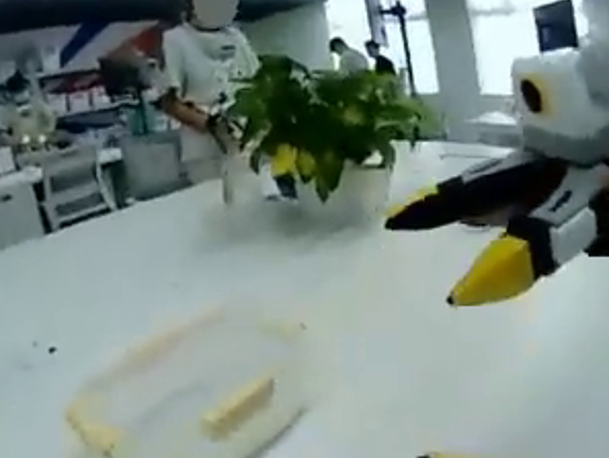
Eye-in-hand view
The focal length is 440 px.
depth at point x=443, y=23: 5.25 metres
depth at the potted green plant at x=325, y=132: 0.75 metres
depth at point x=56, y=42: 4.79 metres
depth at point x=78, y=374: 0.41 metres
